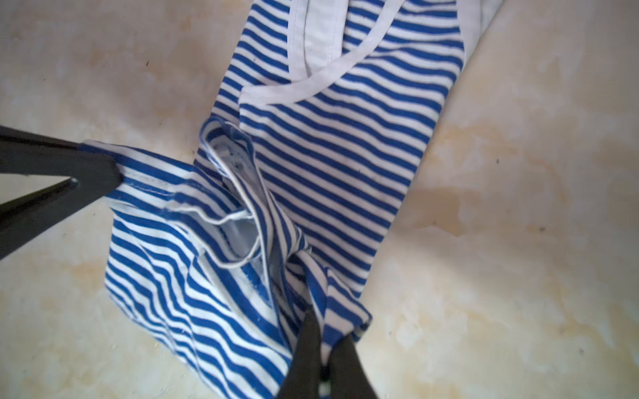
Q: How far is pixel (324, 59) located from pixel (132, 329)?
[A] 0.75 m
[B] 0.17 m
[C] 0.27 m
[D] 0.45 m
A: C
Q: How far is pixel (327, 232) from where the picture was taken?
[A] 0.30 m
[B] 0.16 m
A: B
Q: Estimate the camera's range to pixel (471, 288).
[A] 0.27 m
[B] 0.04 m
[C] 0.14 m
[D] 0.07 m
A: C
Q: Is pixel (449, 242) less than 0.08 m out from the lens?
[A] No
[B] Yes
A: A
